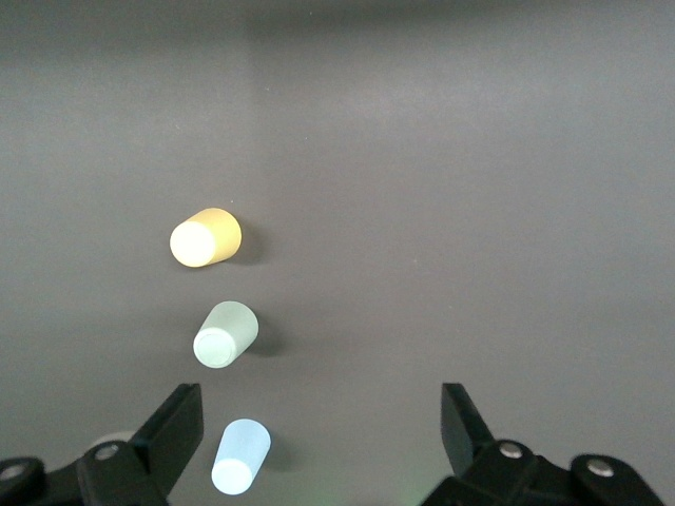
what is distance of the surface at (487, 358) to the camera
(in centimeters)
61 cm
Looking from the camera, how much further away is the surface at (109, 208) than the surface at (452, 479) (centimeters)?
48 cm
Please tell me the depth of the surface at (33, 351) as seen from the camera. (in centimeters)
62 cm
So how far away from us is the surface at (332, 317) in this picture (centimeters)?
60 cm
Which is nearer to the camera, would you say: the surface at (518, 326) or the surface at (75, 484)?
the surface at (75, 484)
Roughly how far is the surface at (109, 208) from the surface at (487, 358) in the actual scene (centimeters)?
59 cm
